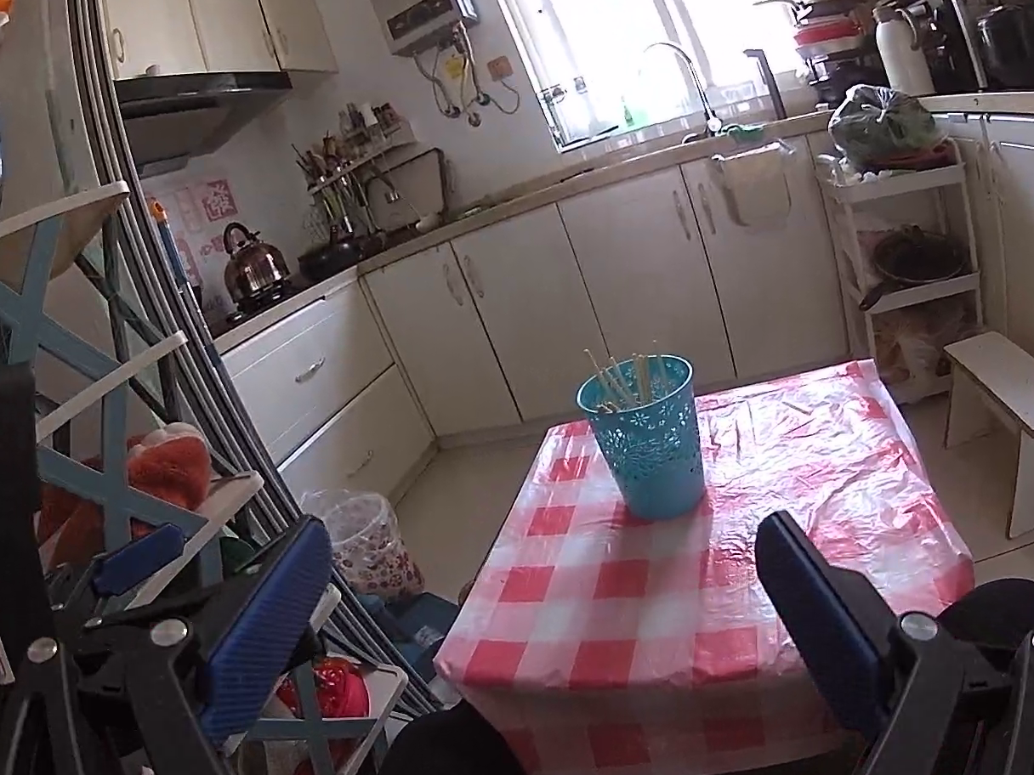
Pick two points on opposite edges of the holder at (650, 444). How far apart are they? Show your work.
Physical span ≈ 10.7 cm
Opposite edges: (605, 457), (697, 424)
Span in the image = √((697 - 605)² + (457 - 424)²) = 98 px
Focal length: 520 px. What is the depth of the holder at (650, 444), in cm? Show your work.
Depth = focal length × physical span / span in the image = 520 × 10.7 / 98 = 56.8 cm
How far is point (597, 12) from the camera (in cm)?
167.3
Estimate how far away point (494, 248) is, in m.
1.571
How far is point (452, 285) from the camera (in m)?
1.666
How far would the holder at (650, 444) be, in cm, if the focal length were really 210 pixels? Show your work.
Depth = focal length × physical span / span in the image = 210 × 10.7 / 98 = 22.9 cm
